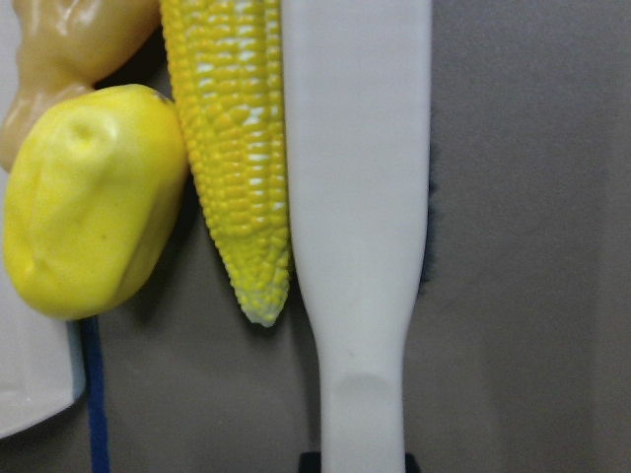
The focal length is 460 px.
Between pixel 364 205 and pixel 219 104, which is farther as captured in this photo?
pixel 219 104

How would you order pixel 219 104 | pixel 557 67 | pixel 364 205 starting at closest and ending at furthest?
1. pixel 364 205
2. pixel 219 104
3. pixel 557 67

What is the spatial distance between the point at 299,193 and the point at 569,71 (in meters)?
0.113

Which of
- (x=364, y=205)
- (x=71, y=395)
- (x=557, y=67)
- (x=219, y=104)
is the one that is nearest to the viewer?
(x=364, y=205)

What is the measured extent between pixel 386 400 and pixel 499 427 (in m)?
0.082

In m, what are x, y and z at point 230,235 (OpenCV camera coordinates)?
(-0.028, 0.000, 0.148)

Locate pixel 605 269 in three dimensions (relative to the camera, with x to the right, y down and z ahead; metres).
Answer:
(0.104, 0.012, 0.163)

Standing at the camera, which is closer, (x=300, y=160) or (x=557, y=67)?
(x=300, y=160)

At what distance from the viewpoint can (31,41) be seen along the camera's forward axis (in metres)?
0.163

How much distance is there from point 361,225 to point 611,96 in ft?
0.364

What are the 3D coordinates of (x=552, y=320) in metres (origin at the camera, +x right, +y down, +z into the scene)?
(0.087, 0.032, 0.168)

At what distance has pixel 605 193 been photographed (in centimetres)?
16.1

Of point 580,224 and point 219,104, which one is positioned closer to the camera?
point 219,104

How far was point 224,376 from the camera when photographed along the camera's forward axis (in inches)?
7.73

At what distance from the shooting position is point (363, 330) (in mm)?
117

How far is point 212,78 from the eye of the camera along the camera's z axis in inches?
5.36

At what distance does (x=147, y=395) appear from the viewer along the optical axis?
0.204 meters

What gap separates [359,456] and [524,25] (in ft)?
0.499

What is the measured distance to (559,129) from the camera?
0.531 ft

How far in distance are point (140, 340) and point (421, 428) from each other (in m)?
0.126

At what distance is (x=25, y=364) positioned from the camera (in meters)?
0.209

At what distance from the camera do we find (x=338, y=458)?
0.396ft
